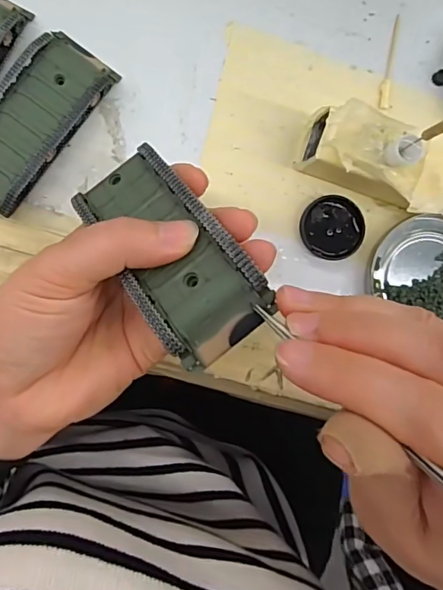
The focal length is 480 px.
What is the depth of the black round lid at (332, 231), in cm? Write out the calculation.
Edges: (298, 228), (365, 228)
Real size: about 3.8 cm
Size in the image = 365 - 298 = 67 px
Distance from the camera = focal length * real size / size in the image = 480 * 3.8 / 67 = 27.2 cm
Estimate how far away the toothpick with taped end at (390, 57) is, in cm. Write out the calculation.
Edges: (397, 15), (384, 111)
Real size: about 5.8 cm
Size in the image = sqrt((397 - 384)^2 + (111 - 15)^2) = 97 px
Distance from the camera = focal length * real size / size in the image = 480 * 5.8 / 97 = 28.7 cm
